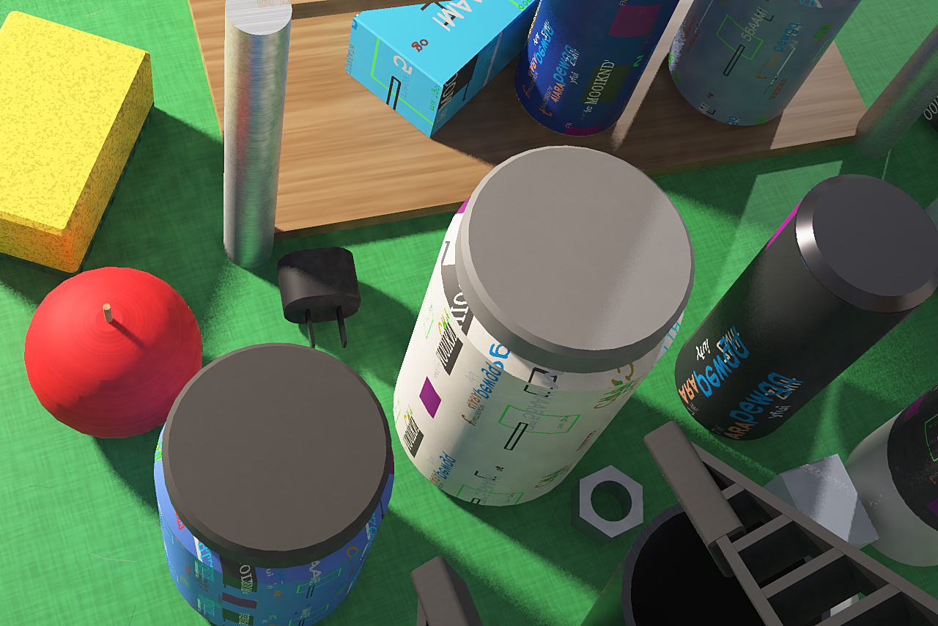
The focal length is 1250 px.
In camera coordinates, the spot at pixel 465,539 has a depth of 48.8 cm.
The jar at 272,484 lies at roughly 37.2 cm from the camera.
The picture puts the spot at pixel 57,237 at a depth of 47.2 cm.
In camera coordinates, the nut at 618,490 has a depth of 50.0 cm.
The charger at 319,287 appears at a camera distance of 49.5 cm.
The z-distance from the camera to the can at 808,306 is 42.3 cm.
